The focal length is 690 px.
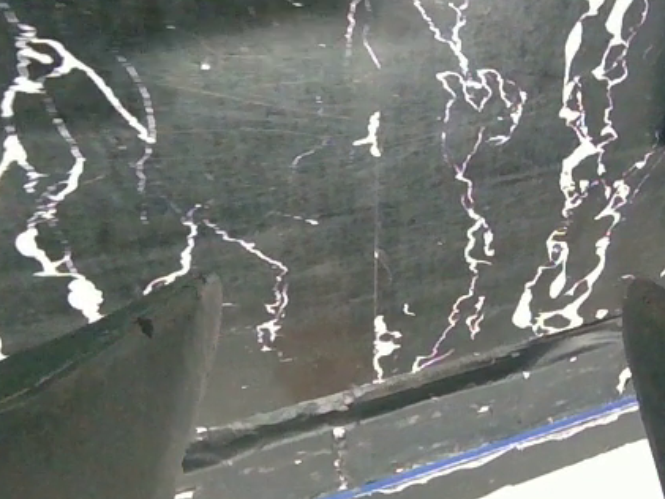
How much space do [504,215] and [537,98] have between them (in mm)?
51

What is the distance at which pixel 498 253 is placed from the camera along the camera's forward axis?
26.2 centimetres

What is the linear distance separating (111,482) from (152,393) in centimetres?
1.7

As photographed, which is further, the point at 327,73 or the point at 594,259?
the point at 594,259

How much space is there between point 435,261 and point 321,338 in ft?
0.177

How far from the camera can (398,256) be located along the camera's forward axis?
248 millimetres

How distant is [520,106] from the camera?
0.213m

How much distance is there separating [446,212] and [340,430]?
0.136 m

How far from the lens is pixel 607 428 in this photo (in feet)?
1.330

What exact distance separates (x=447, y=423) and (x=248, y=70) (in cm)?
23.0

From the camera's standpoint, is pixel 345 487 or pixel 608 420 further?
pixel 608 420

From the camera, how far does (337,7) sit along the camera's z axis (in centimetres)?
17.5

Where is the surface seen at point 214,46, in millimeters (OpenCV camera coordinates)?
(-29, -51, 175)

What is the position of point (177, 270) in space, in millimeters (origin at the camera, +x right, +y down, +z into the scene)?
(-48, 6, 226)

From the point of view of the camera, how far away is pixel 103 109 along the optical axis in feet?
0.594

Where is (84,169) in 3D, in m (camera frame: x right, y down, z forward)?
(-0.065, -0.022, 0.192)

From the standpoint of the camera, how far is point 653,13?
0.200 metres

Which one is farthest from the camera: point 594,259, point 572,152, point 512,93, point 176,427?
point 594,259

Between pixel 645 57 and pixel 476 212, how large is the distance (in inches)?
3.09

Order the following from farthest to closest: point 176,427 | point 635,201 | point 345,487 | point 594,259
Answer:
1. point 345,487
2. point 594,259
3. point 635,201
4. point 176,427

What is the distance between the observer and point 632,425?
1.351 feet

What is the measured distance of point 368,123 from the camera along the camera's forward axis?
204 millimetres

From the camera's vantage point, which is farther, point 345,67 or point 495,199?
point 495,199
